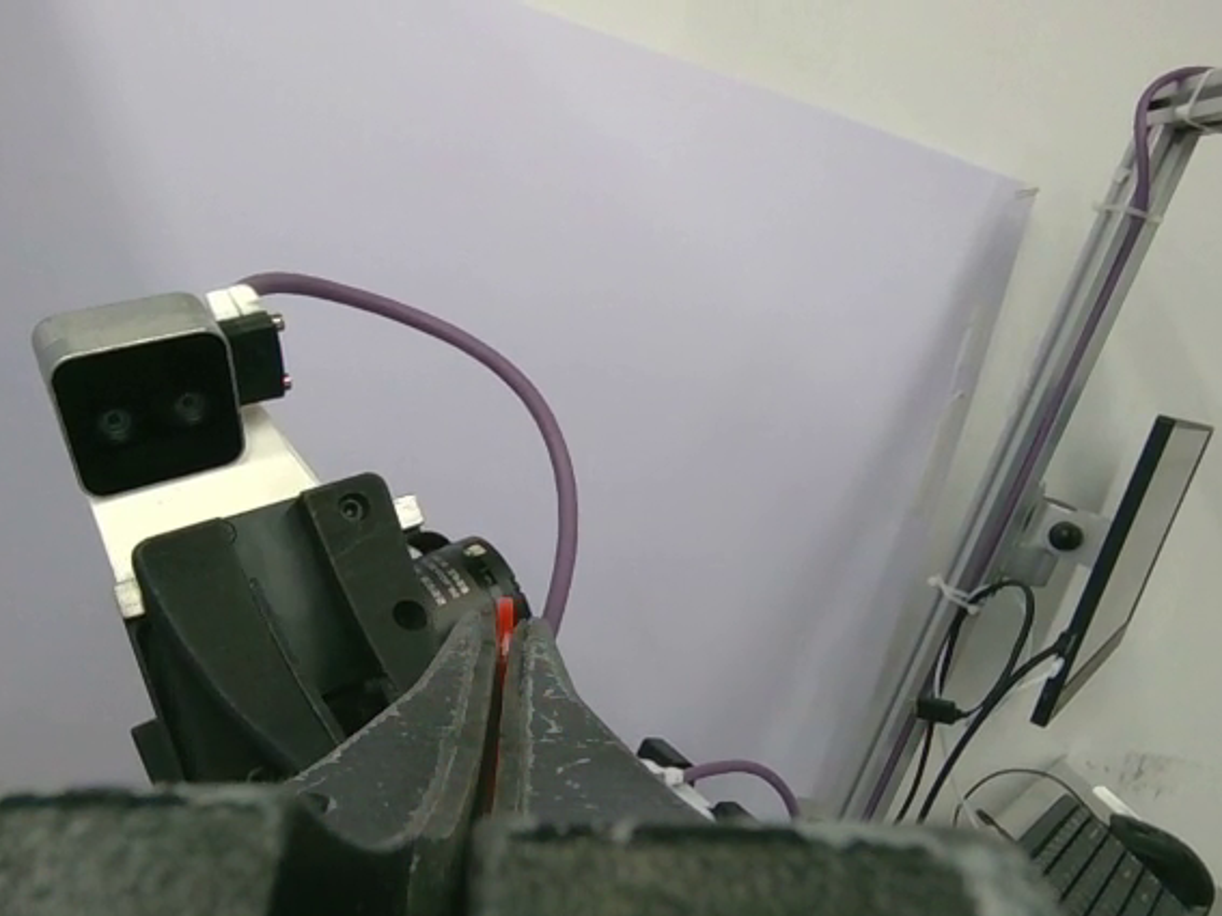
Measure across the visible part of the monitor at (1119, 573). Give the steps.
True size ≈ 20.4 cm
Opposite edges: (1059, 710), (1186, 422)
Size in pixels = √((1186 − 1059)² + (710 − 422)²) = 315 px
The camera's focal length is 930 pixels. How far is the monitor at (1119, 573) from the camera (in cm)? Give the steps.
Depth = focal length × true size / size in pixels = 930 × 20.4 / 315 = 60.2 cm
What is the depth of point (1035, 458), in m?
0.70
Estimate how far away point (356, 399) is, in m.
0.77
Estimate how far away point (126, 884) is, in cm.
3.2
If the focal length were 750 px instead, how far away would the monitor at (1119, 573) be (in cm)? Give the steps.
Depth = focal length × true size / size in pixels = 750 × 20.4 / 315 = 48.6 cm
